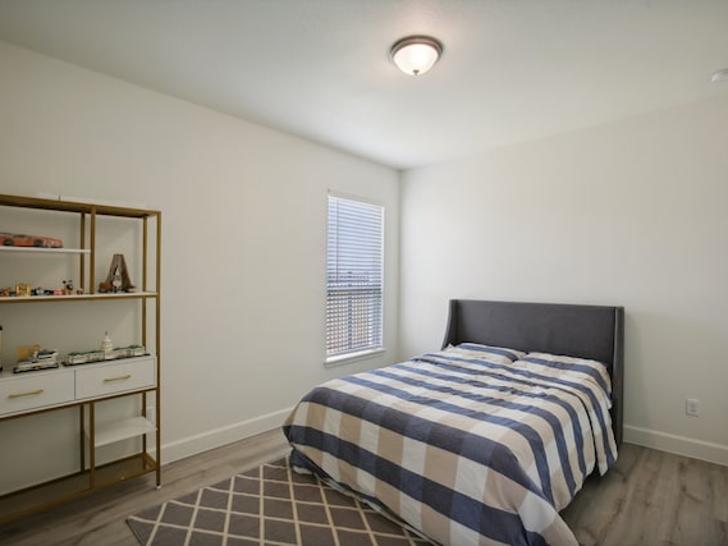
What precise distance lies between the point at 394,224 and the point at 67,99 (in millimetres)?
3158

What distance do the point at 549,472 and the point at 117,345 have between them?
2.64 metres

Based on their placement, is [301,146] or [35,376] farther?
[301,146]

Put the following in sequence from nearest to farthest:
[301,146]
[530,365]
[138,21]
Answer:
[138,21] → [530,365] → [301,146]

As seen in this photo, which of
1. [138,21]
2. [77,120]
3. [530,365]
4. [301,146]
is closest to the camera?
[138,21]

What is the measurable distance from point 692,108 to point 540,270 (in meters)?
1.62

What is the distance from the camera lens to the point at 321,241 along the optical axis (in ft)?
12.7

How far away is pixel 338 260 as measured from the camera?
4060mm

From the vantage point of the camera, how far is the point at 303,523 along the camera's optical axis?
210 centimetres

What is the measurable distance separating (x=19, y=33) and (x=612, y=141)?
13.2ft

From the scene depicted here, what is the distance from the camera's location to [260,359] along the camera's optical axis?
3404 millimetres

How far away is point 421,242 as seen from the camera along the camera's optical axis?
4.55 metres

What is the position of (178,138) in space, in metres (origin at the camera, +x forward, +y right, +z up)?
(2.89, -1.33, 0.97)

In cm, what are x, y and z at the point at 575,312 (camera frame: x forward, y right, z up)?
(332, 178, -33)

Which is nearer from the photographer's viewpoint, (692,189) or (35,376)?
(35,376)

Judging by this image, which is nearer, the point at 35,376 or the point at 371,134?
the point at 35,376

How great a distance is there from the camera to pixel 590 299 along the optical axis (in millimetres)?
3355

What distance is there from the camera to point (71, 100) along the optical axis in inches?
96.4

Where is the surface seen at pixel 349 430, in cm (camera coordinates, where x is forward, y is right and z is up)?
(231, -8, -91)

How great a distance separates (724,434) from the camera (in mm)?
2741

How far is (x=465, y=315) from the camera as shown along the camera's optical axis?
405 centimetres

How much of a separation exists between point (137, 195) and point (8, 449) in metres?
1.63

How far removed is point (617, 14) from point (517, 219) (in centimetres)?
207
